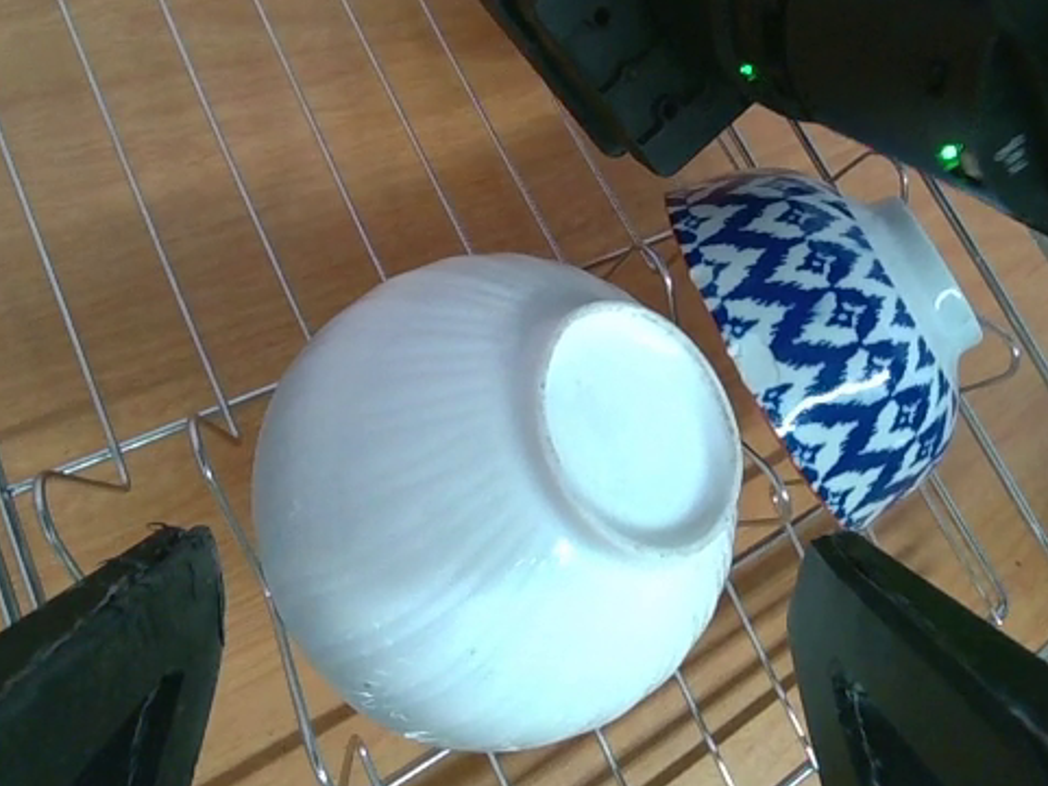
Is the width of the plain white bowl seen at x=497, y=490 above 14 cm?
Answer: nope
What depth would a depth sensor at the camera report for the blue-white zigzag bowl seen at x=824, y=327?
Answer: I'd estimate 21.1 cm.
